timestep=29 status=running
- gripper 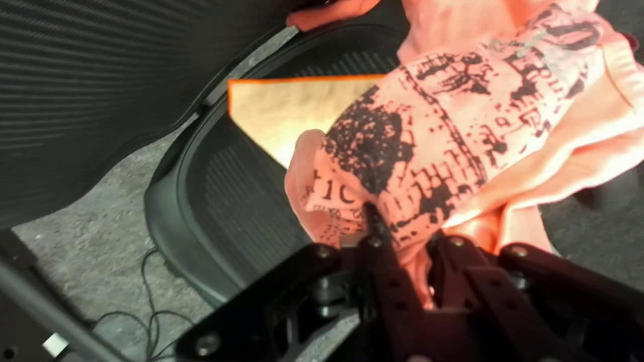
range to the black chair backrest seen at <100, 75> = 11.8 inches
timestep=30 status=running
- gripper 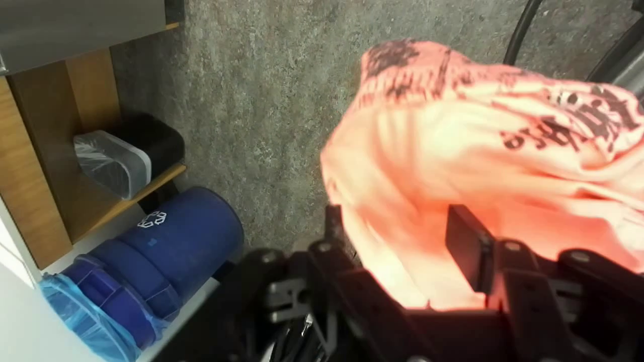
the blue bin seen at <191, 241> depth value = 73.0 inches
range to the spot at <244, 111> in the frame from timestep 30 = 67.4 inches
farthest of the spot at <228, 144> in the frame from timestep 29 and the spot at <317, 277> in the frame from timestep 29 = the spot at <228, 144> in the frame from timestep 29
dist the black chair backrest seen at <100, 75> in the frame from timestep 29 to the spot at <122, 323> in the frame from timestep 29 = 58.2 inches
